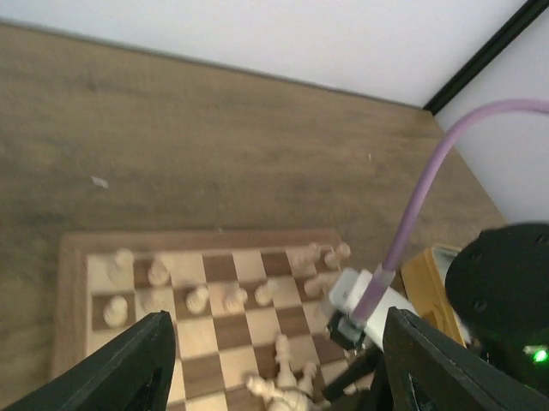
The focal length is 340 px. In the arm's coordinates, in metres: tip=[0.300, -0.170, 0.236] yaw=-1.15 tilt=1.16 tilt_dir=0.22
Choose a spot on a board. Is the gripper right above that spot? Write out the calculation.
Board: pixel (221, 346)
Spot straight below the gripper: below the picture
Gap right in the picture: about 0.038 m
Gap up in the picture: about 0.053 m
Picture right, in the arm's axes = (cos(yaw), sin(yaw)) = (cos(-1.15), sin(-1.15)) = (0.408, -0.913)
Picture up, in the arm's axes = (-sin(yaw), cos(yaw)) = (0.913, 0.408)
Move = gap right * picture right + gap up * picture up = 0.038 * (0.408, -0.913) + 0.053 * (0.913, 0.408) = (0.064, -0.013) m
New position = tip + move = (0.300, -0.170) + (0.064, -0.013) = (0.364, -0.183) m
Distance to move = sqrt(0.064^2 + (-0.013)^2) = 0.065 m
Lined up (within 0.02 m)? 0.065 >= 0.02, so no
